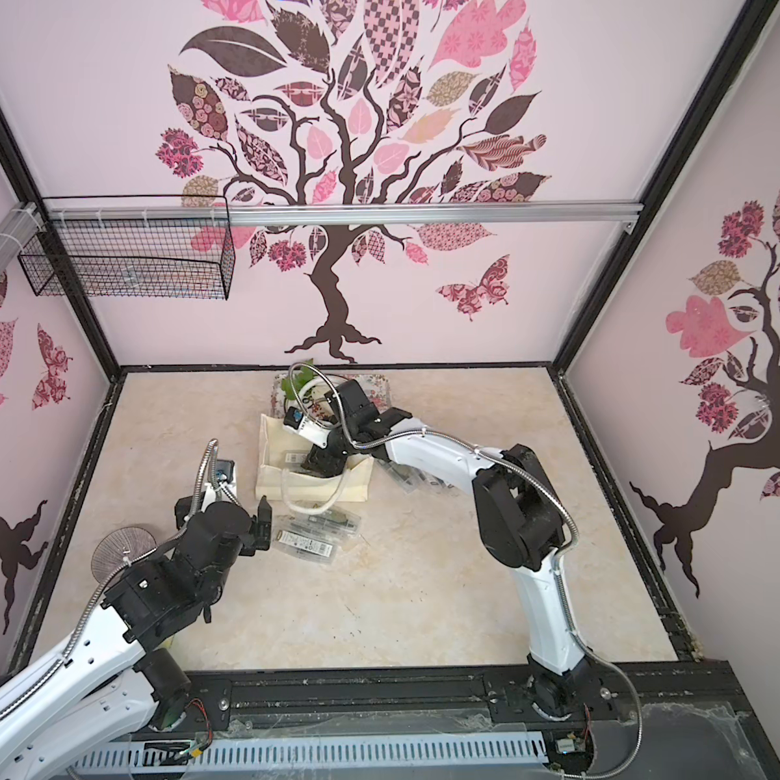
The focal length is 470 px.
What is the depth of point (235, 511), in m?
0.57
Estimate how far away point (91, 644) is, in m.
0.47
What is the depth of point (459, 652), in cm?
80.7
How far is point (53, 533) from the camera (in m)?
0.99
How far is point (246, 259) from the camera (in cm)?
104.0
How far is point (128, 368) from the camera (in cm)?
125.4
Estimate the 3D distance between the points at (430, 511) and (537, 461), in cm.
41.9
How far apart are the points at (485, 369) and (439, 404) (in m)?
0.18
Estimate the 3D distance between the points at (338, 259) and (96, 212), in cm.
49.9
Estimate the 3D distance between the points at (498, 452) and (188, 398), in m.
0.80
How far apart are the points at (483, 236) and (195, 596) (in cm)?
90.6
